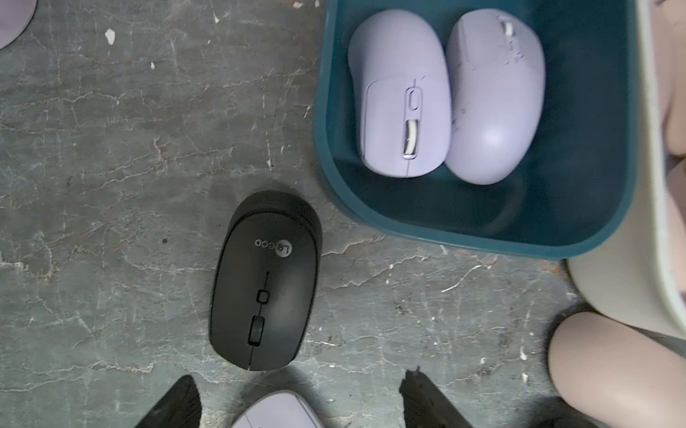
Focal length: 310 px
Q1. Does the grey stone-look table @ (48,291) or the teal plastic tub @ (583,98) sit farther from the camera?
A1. the teal plastic tub

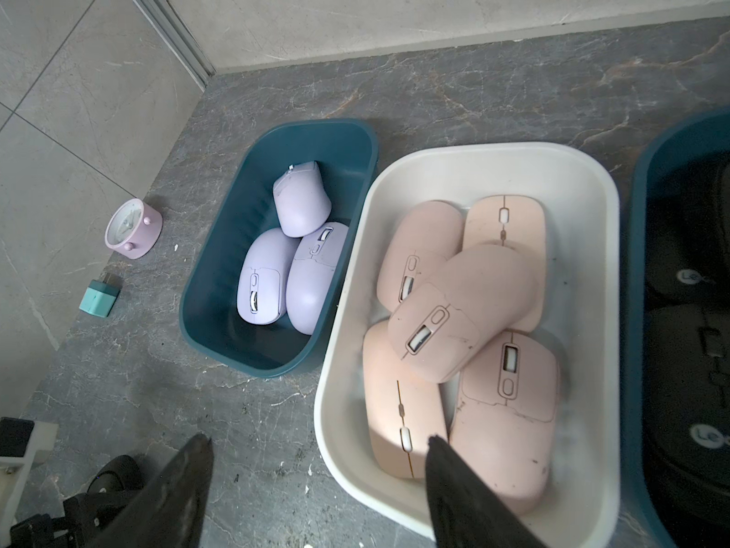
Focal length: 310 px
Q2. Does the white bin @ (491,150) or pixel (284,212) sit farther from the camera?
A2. pixel (284,212)

